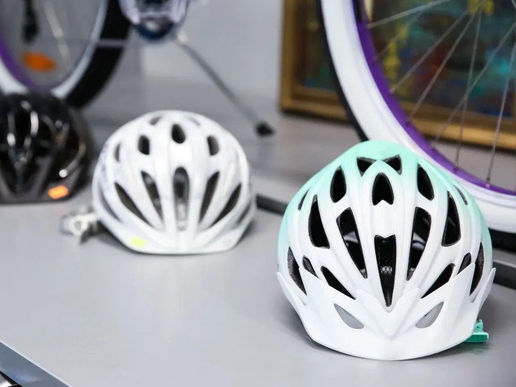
Q: In the real world, how wide is the white bicycle helmet near (386,255)?
1. 0.1 m 2. 0.2 m
A: 2
Q: Where along the depth axis is the bike stand leg near (223,87), counting from the camera?
1. 1.0 m 2. 1.7 m
A: 2
Q: Quick check: the helmet vent near (386,265) wider than 0.007 m?
1. No 2. Yes
A: 2
